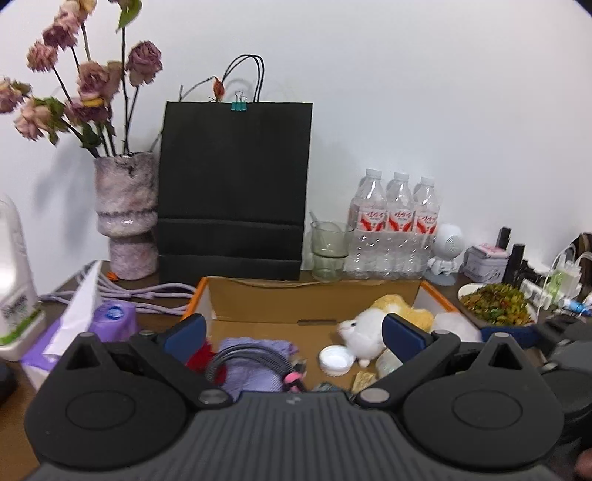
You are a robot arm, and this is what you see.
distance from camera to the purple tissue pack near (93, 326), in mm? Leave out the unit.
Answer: 220
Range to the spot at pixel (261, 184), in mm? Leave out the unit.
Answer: 435
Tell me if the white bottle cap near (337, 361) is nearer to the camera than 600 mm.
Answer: Yes.
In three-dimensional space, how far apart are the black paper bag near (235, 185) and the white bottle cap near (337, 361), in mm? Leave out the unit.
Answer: 305
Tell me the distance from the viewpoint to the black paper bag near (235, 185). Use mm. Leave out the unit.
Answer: 433
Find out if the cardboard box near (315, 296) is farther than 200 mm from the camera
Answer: Yes.
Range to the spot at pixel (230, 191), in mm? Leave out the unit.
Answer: 435
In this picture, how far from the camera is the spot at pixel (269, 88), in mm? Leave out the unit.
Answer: 479
